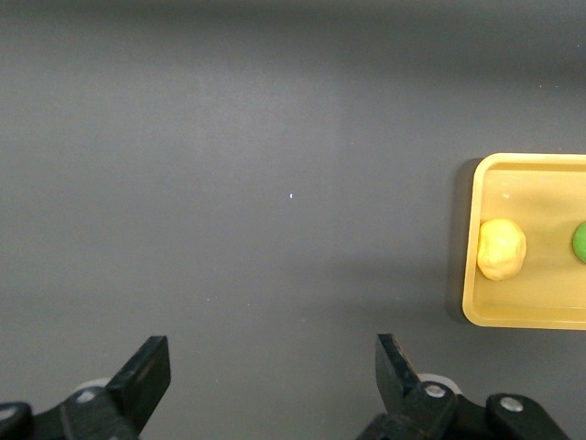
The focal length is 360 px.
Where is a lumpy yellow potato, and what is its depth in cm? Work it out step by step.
Position in the image: (501, 237)
Opposite edges: (501, 218), (501, 280)
Apparent size = 280 - 218 = 62 px
True size ≈ 9.2 cm
Distance = focal length * true size / apparent size = 360 * 9.2 / 62 = 53.4 cm
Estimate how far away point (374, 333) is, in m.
0.578
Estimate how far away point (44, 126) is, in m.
0.560
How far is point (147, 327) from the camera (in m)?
0.592
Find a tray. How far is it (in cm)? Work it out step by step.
Position in the image: (534, 190)
Opposite edges: (523, 327), (527, 154)
Apparent size = sqrt((527 - 523)^2 + (327 - 154)^2) = 173 px
True size ≈ 26.1 cm
Distance = focal length * true size / apparent size = 360 * 26.1 / 173 = 54.3 cm
